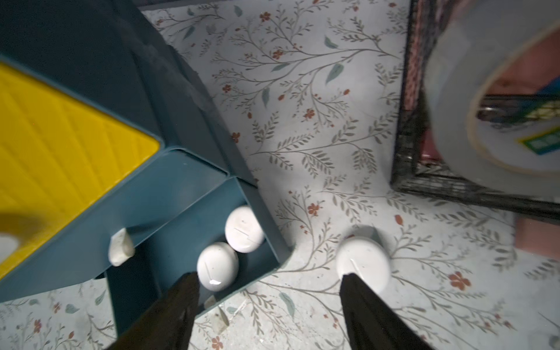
Given the gripper's current pointing direction, how far ahead of the fingertips is the white earphone case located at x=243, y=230? Use m. No need to be exact. 0.10
Side offset from my fingertips to the white earphone case? Use m. No need to be exact. left by 0.03
